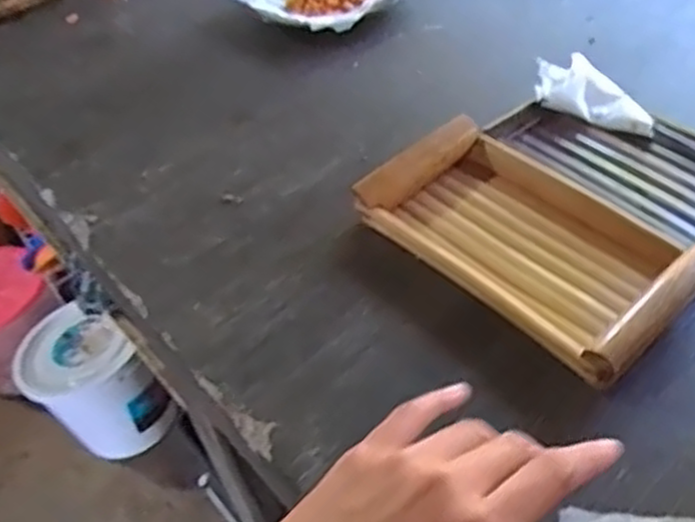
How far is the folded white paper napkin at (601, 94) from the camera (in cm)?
66.4
